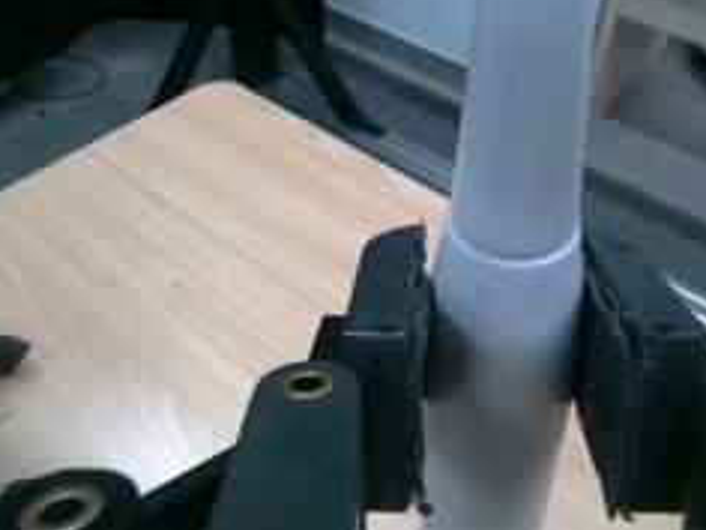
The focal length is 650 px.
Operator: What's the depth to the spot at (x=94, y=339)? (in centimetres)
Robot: about 41.7 cm
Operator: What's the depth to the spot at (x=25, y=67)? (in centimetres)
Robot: about 162.9 cm
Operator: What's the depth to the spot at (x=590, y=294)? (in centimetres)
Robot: about 8.7 cm
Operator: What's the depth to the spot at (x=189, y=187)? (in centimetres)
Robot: about 50.3 cm
